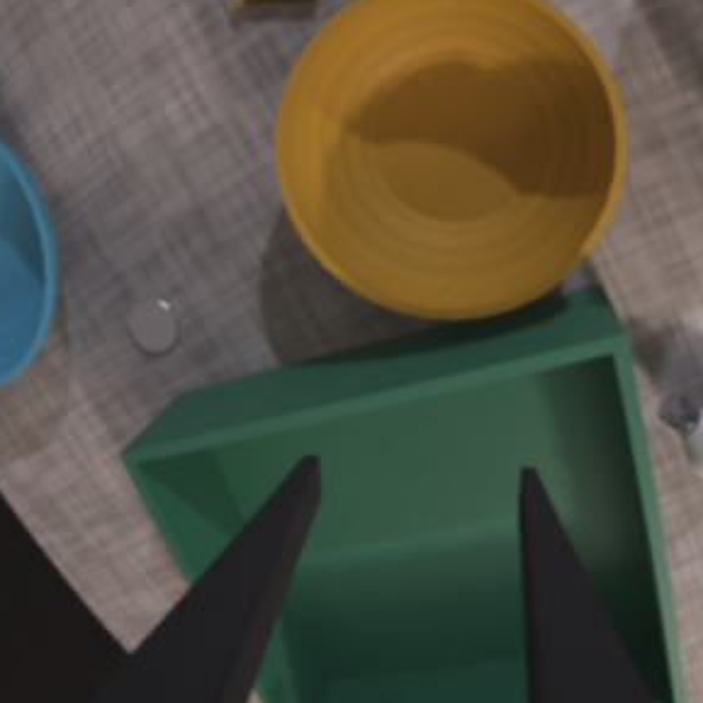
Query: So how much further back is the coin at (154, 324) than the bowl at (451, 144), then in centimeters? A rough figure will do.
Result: 5
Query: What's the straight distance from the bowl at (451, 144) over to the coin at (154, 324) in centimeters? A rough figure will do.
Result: 13
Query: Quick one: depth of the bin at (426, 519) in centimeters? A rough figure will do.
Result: 27
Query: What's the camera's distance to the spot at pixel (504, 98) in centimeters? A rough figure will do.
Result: 21
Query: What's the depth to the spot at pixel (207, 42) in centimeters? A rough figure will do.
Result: 23
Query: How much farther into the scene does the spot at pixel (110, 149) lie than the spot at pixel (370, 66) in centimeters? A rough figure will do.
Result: 4
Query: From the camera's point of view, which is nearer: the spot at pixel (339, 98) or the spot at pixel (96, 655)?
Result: spot at pixel (339, 98)
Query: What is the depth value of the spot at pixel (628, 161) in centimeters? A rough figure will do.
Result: 21
